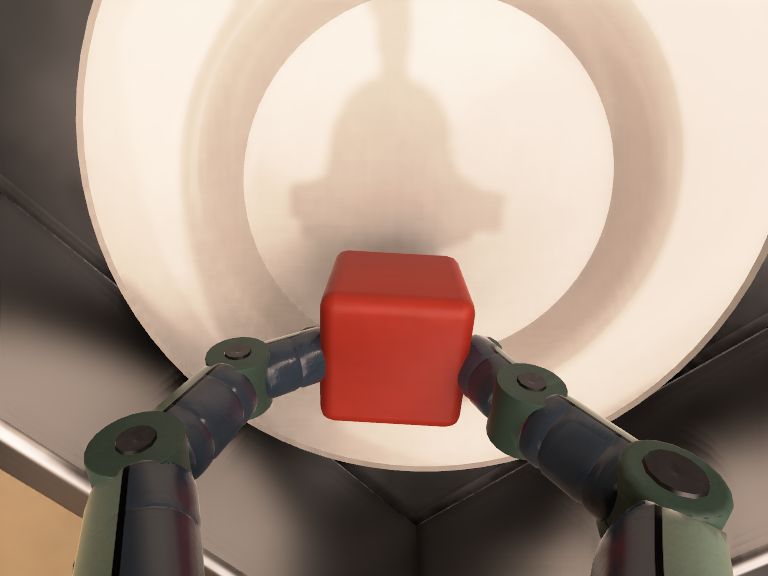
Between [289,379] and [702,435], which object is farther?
[702,435]

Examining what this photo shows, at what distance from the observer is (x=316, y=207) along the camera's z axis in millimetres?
118

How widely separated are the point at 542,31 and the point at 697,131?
0.040 m

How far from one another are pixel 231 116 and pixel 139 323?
67mm

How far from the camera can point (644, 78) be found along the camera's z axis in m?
0.096

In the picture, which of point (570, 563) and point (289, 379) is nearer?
point (289, 379)

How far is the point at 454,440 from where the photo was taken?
135 mm

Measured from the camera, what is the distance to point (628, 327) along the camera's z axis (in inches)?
4.66

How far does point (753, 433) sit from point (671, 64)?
0.307 ft

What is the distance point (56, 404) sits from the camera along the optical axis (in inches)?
3.89

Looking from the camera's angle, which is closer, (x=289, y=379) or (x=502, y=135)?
(x=289, y=379)

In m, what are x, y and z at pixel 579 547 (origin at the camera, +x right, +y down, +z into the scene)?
(0.055, 0.072, 0.126)

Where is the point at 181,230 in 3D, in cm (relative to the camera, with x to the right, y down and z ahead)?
(-5.0, -1.4, 11.0)

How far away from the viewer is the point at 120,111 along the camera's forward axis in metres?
0.097

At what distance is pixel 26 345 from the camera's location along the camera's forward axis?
102mm

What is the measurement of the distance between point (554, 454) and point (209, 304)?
3.59 inches

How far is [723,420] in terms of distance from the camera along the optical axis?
0.403 ft

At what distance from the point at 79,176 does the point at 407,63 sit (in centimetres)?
9.2

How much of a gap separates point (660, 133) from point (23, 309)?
0.152 meters

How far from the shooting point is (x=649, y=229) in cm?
11.0

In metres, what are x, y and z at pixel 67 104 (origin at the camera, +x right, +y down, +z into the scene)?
(-0.080, -0.046, 0.113)
